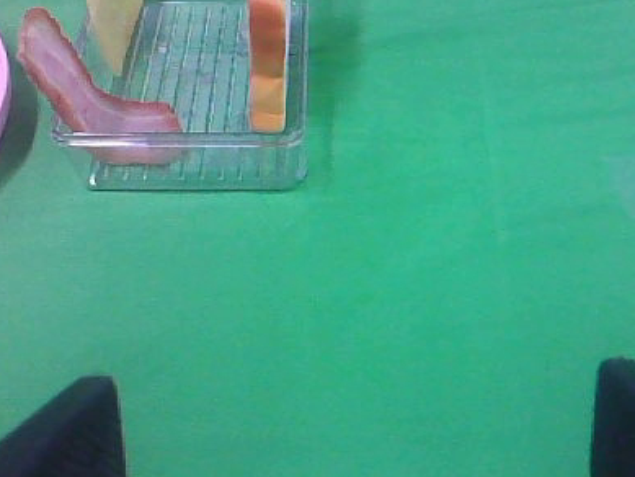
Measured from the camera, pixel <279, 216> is 45 centimeters away.
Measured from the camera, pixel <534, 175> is 47 centimeters away.
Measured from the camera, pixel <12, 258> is 44 centimeters away.
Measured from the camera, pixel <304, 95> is 49 centimeters away.
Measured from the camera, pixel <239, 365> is 40 centimeters away.
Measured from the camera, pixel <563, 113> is 50 centimeters away.
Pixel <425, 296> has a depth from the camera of 42 centimeters.
